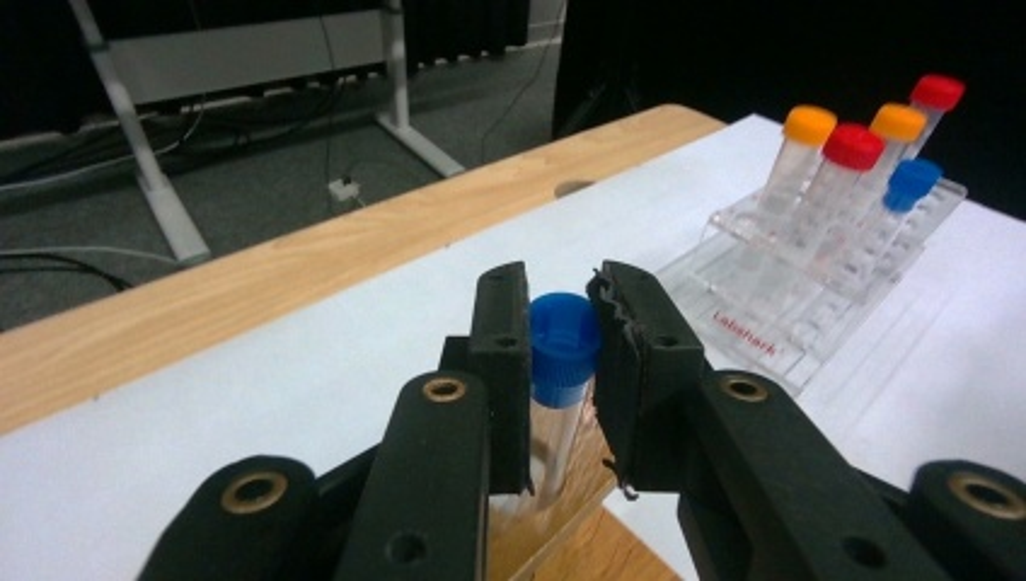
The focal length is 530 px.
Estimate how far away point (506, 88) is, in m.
2.170
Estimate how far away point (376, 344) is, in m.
0.278
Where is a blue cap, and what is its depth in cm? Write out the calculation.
Pixel: (565, 323)
Endpoints: (565, 294), (565, 405)
Size in pixels = 405 - 294 = 111 px
Actual size: about 2.0 cm
Depth = focal length * actual size / size in pixels = 530 * 2.0 / 111 = 9.5 cm
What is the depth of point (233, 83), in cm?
144.0
